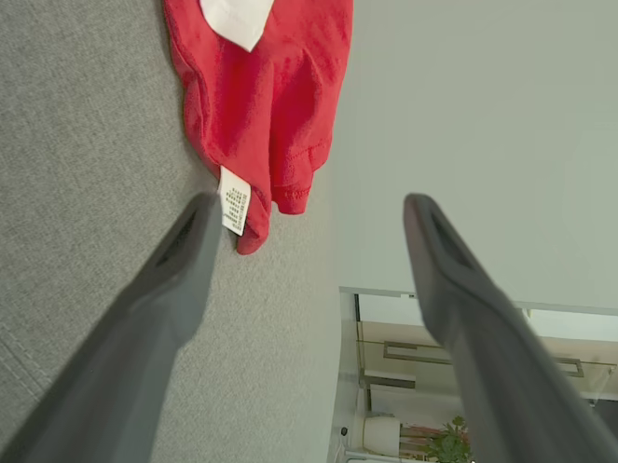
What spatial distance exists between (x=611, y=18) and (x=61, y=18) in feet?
2.612

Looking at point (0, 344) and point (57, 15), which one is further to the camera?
point (0, 344)

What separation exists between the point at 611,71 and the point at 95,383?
0.869 meters

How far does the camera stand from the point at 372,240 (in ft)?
3.493

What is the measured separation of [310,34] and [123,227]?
0.157 m

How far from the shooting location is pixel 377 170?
3.135 ft

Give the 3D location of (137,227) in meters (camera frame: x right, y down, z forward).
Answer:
(-0.075, -0.002, 0.198)

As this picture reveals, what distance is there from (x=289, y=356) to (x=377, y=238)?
0.701 m

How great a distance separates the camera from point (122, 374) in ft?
0.220

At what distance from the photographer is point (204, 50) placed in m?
0.204

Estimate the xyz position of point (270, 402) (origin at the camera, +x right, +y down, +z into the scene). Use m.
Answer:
(-0.030, 0.133, 0.370)

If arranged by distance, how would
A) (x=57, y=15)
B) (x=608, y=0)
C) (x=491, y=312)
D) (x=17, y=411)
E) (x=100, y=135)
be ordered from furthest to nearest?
(x=608, y=0) > (x=17, y=411) > (x=100, y=135) > (x=57, y=15) > (x=491, y=312)

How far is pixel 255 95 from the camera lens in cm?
23.6

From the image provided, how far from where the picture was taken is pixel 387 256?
3.566ft

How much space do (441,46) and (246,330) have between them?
657mm

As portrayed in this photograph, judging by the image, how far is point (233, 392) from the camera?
312 mm

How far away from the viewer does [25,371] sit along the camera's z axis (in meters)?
0.183

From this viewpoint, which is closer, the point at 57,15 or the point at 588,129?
the point at 57,15

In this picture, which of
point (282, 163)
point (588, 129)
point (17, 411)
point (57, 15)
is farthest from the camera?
point (588, 129)

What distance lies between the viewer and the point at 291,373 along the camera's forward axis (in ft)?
1.298

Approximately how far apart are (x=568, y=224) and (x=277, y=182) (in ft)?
2.661

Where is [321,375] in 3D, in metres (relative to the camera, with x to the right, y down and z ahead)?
(0.013, 0.149, 0.491)

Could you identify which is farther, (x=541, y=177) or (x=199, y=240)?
(x=541, y=177)
